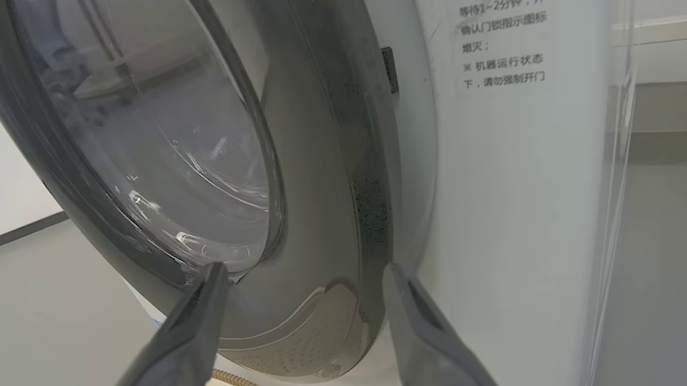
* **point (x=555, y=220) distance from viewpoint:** 0.15m
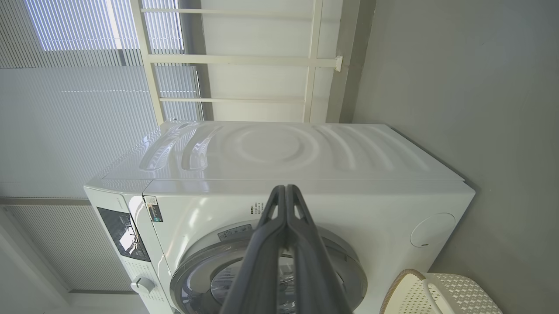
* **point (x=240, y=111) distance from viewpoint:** 1.10m
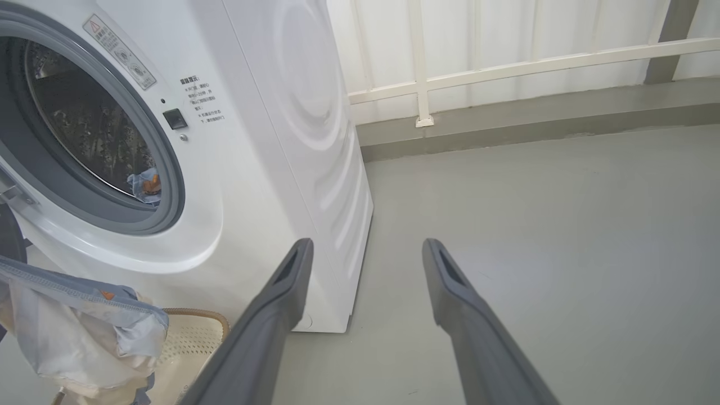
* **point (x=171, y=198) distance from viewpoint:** 0.37m
